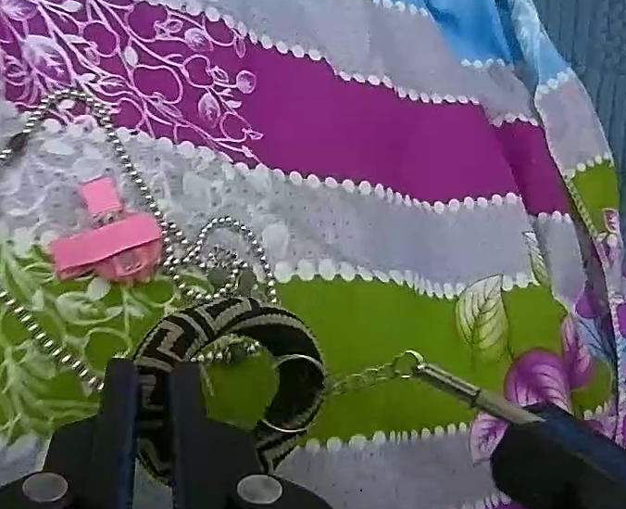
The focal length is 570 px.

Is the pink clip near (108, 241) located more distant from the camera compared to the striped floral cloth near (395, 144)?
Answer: No
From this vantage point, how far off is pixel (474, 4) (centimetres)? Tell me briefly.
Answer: Somewhere near 35.2cm.
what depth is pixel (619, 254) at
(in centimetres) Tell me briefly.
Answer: 32.0cm, roughly.
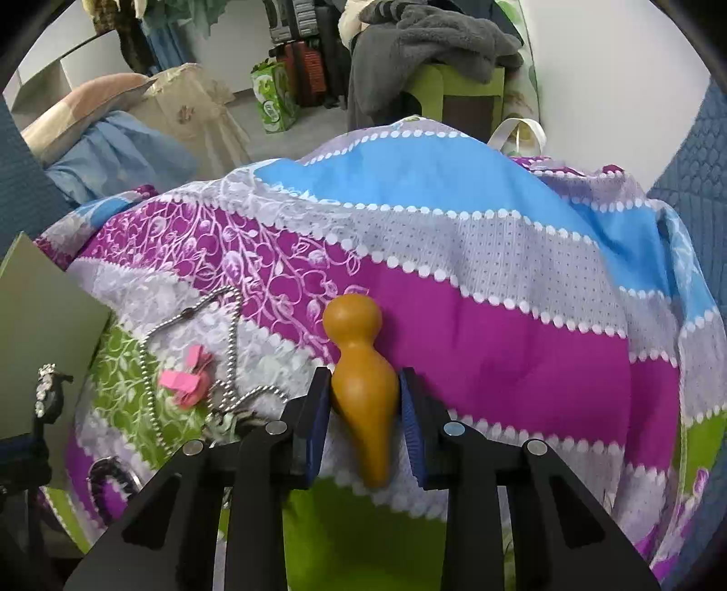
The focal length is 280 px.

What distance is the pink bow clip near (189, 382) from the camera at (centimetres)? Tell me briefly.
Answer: Its depth is about 12.1cm.
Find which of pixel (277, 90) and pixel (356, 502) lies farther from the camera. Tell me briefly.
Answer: Looks like pixel (277, 90).
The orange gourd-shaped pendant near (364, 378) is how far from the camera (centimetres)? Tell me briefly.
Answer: 10.5cm or so.
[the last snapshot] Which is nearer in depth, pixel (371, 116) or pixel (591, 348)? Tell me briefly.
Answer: Going with pixel (591, 348).
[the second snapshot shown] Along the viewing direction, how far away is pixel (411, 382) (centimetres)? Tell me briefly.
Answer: I'd say 10.7cm.
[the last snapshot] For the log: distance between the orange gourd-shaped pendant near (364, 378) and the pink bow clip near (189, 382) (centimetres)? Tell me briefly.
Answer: About 9.2cm, straight-line.
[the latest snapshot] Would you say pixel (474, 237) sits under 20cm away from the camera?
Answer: Yes
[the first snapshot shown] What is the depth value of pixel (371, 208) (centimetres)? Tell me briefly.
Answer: Roughly 26.0cm from the viewpoint.
